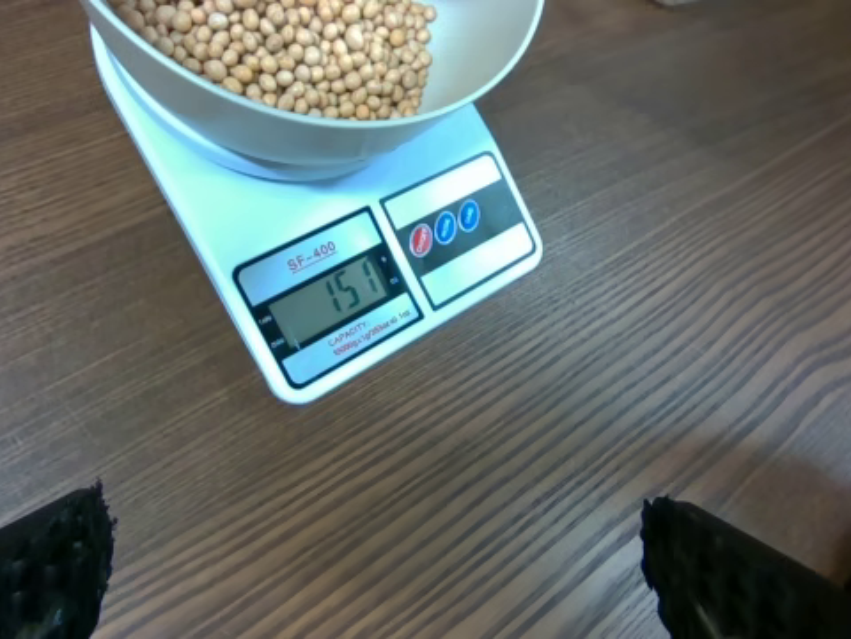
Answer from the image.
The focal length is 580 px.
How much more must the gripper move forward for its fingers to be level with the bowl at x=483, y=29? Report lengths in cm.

18.3 cm

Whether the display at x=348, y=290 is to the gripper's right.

No

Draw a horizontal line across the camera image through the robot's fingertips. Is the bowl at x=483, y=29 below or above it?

Above

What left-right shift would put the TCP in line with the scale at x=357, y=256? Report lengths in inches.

Left: 0.6 in

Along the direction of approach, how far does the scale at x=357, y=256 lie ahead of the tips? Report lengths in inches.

6.5 in

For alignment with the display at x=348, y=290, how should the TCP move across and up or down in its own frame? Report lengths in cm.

Left: 1.8 cm and down: 2.4 cm

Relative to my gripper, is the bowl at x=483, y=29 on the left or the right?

Right

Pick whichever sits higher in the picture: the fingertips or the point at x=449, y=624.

The fingertips

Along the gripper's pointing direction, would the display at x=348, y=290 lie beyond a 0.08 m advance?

Yes

